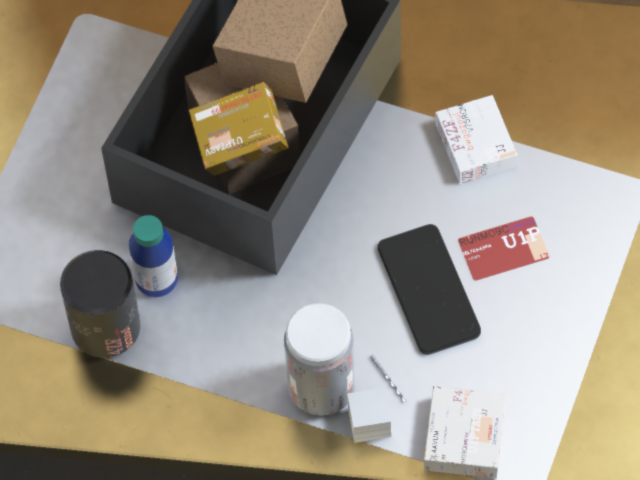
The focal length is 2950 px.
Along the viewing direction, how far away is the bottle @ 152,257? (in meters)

3.04

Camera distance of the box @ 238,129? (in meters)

3.06

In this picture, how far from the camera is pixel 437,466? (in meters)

3.00

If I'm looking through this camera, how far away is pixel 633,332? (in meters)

3.08

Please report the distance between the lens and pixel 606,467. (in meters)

3.01

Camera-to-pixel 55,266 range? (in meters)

3.14

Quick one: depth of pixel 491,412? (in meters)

3.01

